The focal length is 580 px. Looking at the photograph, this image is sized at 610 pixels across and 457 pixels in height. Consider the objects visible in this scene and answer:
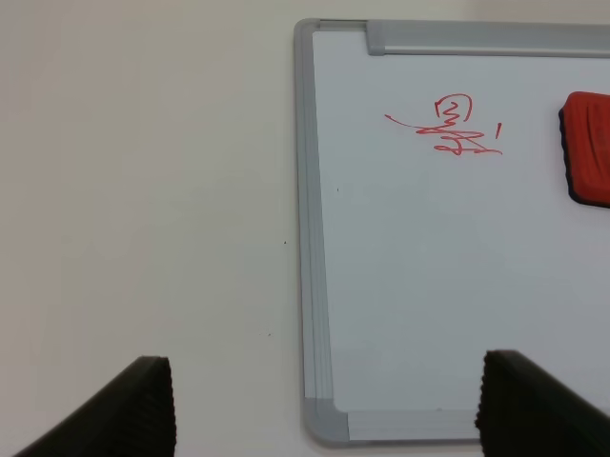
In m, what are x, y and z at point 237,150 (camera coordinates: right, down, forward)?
(-0.053, -0.060, 0.468)

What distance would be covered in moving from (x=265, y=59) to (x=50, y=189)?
223 millimetres

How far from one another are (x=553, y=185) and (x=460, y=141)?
8.0 cm

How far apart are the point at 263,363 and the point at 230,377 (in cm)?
2.2

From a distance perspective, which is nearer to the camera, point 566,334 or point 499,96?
point 566,334

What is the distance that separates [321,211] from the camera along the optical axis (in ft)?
1.432

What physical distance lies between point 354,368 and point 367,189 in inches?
5.82

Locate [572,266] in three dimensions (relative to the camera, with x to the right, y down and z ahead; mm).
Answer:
(190, 29, 413)

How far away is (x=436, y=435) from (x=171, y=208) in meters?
0.240

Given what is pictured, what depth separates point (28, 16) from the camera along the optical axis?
562 millimetres

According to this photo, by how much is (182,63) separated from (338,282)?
26.4 cm

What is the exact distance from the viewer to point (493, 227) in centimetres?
43.2

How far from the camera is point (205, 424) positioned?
337 millimetres

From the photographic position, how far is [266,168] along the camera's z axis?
459 millimetres

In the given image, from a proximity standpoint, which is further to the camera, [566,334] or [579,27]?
[579,27]

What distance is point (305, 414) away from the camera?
34.2cm

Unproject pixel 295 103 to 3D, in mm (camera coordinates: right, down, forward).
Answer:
(-7, -106, 505)

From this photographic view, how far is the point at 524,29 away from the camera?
1.848 feet

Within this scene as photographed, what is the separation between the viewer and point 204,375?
0.354 metres

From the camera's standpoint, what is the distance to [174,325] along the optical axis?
37.4 centimetres

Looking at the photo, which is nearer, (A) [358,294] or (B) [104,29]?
(A) [358,294]
